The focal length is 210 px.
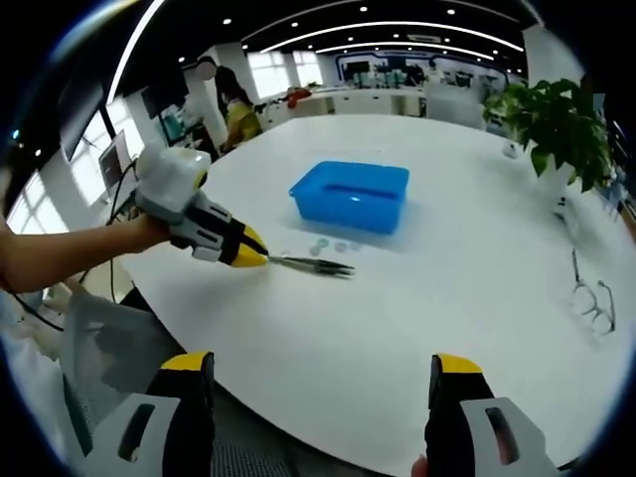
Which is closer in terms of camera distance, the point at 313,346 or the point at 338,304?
the point at 313,346

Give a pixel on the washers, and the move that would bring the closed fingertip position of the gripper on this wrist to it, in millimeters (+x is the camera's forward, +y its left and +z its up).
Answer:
(318, 247), offset (164, 7, 70)

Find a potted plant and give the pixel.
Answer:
[552,119]

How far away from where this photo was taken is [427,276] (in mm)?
226

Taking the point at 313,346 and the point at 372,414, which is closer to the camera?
the point at 372,414

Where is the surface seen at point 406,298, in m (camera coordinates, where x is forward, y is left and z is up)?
(0.214, -0.095, -0.049)

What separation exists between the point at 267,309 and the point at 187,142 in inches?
99.99

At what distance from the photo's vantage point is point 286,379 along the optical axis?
17.7cm

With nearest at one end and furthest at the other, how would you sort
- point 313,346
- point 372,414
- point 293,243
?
point 372,414 → point 313,346 → point 293,243

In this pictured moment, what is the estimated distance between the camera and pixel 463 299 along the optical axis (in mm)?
195

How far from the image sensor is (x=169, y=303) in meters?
0.266

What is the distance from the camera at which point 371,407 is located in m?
0.146

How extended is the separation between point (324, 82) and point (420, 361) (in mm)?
5987

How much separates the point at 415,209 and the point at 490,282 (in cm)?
16.7

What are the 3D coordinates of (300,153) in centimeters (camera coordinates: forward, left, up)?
(57.1, 6.0, 29.8)

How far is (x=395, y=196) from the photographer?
1.105 feet

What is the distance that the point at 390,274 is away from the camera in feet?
0.784

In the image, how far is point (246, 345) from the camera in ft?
0.682

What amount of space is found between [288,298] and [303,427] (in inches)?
5.77
